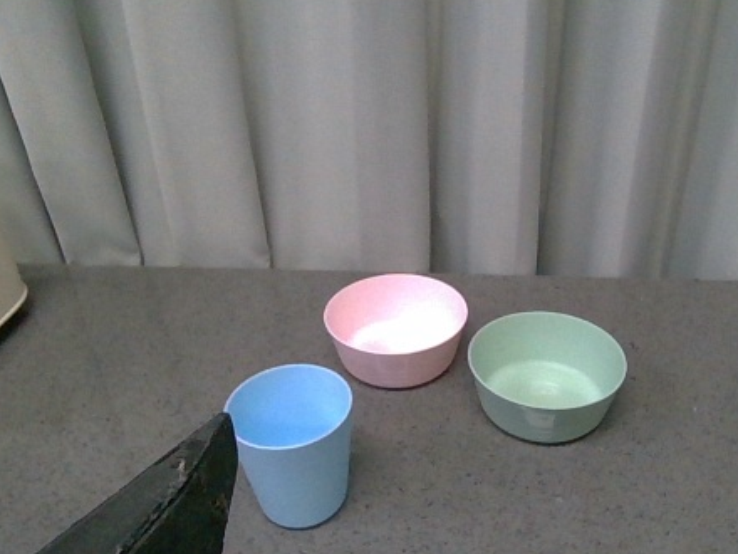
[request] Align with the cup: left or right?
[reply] left
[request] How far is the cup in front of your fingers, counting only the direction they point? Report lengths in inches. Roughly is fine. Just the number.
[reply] 10
